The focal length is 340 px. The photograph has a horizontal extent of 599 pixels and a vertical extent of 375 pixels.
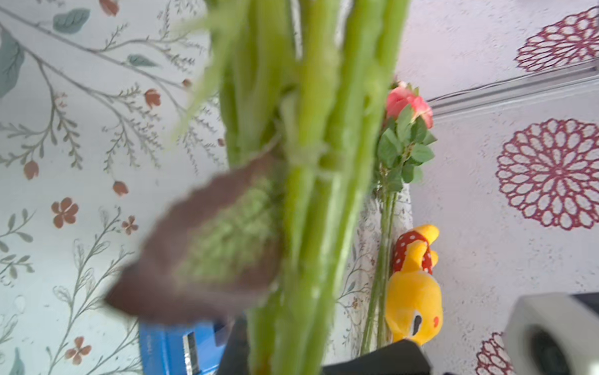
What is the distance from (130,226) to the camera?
232 mm

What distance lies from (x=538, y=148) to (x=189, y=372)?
784 mm

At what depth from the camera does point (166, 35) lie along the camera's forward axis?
26.3cm

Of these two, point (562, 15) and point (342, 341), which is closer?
point (342, 341)

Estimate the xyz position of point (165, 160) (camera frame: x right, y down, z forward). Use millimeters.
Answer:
(-107, -21, 257)

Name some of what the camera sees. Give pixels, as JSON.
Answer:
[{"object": "bouquet stems", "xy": [318, 153]}]

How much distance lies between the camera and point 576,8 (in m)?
0.531

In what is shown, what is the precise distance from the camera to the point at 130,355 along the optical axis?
0.228 metres

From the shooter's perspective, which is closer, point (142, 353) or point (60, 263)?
point (60, 263)

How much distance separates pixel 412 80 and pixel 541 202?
34.3 cm

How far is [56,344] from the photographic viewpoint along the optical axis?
194mm

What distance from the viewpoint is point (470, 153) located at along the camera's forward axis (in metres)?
0.805

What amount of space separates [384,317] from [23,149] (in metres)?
0.507

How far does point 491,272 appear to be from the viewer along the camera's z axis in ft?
2.473

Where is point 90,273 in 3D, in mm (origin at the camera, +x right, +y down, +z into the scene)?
(-131, 50, 210)

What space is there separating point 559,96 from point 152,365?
0.857 metres

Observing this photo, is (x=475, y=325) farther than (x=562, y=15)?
Yes

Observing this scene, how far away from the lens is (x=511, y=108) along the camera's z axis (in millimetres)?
770
